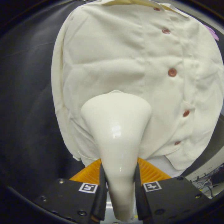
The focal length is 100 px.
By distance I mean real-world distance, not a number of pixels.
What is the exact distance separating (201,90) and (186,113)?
0.06 metres

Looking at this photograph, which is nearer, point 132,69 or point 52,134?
point 132,69

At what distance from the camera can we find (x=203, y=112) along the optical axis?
136mm

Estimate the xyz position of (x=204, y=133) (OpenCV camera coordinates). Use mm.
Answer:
(201, 52, 144)

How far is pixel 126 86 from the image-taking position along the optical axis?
0.452 feet

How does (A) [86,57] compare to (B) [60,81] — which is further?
(B) [60,81]

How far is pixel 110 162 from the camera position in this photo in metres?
0.10

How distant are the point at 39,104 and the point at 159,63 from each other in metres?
0.36

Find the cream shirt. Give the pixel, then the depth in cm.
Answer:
(119, 56), 12.2 cm

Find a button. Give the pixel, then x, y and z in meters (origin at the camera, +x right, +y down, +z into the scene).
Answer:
(172, 72), at (0.089, -0.071, 0.121)

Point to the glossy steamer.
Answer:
(116, 130)

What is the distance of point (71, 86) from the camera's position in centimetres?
14.8

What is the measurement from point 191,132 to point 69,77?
0.826 ft

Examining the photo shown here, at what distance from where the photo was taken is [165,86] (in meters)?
0.13

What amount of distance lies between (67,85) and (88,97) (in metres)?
0.05

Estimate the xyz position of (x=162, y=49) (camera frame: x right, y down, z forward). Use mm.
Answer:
(73, -113, 109)

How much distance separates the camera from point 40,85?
27.0cm

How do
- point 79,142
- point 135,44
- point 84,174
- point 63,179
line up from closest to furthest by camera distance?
1. point 63,179
2. point 84,174
3. point 135,44
4. point 79,142

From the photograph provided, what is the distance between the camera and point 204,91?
0.12m

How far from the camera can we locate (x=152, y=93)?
0.454ft
